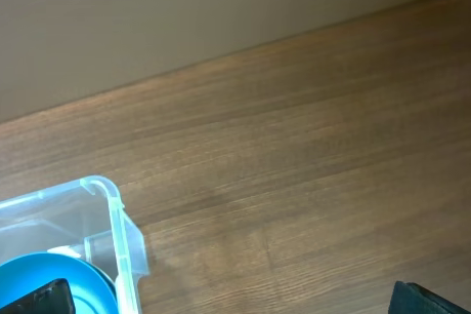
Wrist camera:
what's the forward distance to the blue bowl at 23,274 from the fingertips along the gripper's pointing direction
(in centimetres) ~21.6 cm.
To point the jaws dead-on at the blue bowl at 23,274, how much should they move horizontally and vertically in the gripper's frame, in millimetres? 245 mm to the left; 184 mm down.
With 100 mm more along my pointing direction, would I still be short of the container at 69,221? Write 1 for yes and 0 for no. 1
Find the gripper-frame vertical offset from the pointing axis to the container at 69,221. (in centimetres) 13.1 cm down.
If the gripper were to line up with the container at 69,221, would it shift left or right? Left.
